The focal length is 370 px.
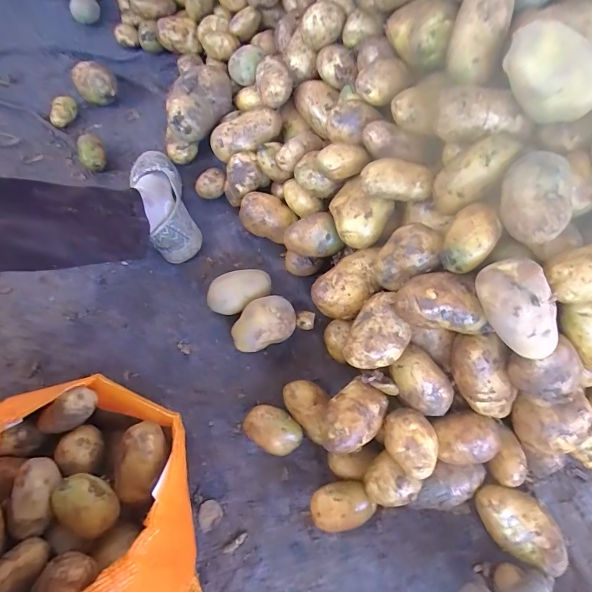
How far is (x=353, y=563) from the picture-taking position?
1.533 ft

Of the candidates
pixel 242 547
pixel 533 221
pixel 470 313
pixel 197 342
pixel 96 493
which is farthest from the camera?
pixel 197 342

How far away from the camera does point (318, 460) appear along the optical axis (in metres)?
0.504

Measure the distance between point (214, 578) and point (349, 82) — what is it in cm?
70.3

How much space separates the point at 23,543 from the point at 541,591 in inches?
22.38

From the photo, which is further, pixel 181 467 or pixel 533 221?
pixel 181 467

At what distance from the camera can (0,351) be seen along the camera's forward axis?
56.6cm

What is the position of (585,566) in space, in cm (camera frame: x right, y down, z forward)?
(35.6, 33.3, 45.2)

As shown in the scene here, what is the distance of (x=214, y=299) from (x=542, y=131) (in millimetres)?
451

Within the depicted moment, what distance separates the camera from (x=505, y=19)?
0.391m

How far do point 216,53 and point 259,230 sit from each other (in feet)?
1.297

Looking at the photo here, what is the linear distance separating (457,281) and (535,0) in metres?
0.313

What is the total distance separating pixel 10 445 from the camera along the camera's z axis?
475 mm

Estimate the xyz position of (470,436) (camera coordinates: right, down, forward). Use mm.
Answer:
(206, 167, 436)

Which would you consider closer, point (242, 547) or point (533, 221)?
point (533, 221)

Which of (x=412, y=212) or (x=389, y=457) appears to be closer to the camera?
(x=389, y=457)

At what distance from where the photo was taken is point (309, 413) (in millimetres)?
483

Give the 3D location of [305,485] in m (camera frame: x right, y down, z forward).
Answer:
(0.013, 0.256, 0.496)

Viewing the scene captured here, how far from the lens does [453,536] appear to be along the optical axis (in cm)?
46.9

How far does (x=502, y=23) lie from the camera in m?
0.392

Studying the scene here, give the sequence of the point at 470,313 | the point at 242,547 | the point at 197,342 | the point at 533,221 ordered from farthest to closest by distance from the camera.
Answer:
1. the point at 197,342
2. the point at 242,547
3. the point at 470,313
4. the point at 533,221

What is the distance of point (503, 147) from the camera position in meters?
0.375

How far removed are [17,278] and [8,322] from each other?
0.076m
